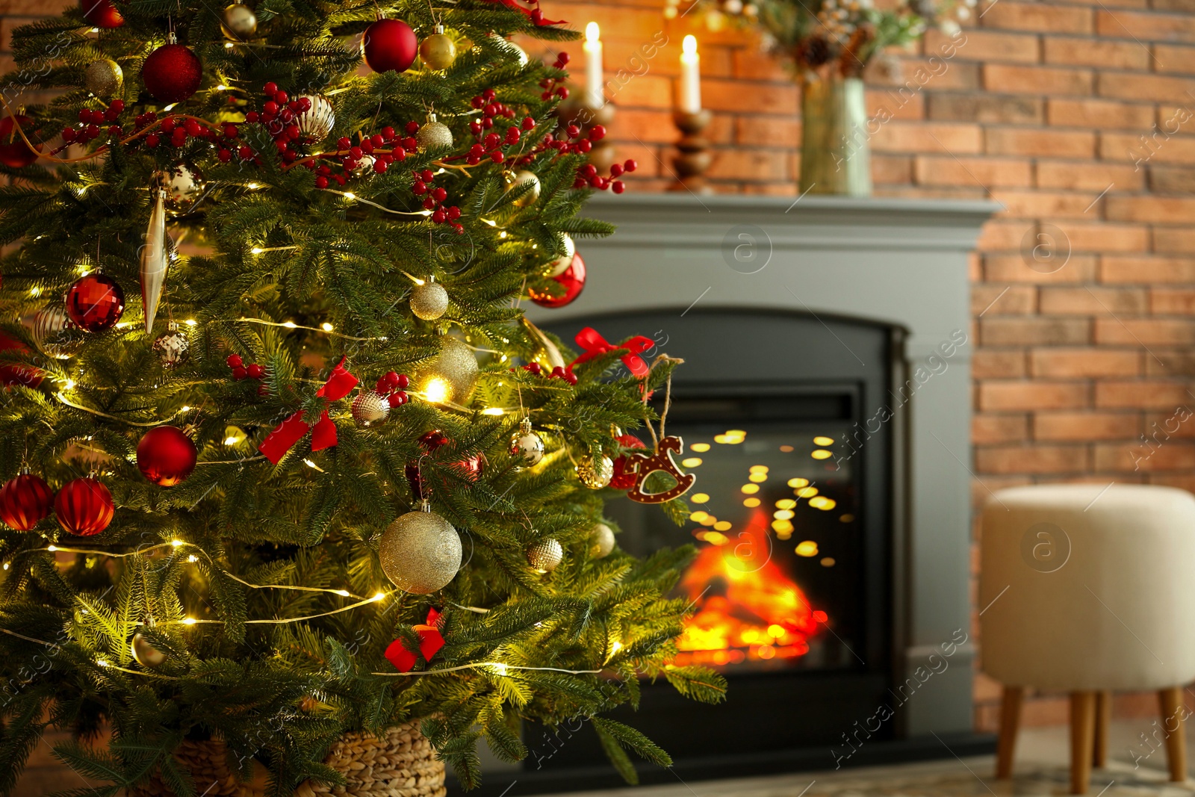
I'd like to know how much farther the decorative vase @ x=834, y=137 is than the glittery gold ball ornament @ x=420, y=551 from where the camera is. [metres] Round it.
1.0 m

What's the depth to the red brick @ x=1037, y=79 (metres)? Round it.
2.8 m

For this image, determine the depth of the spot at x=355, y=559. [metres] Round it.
1.8 m

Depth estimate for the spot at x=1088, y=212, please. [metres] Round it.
2.8 m

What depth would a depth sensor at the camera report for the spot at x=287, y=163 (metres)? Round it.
1.7 m

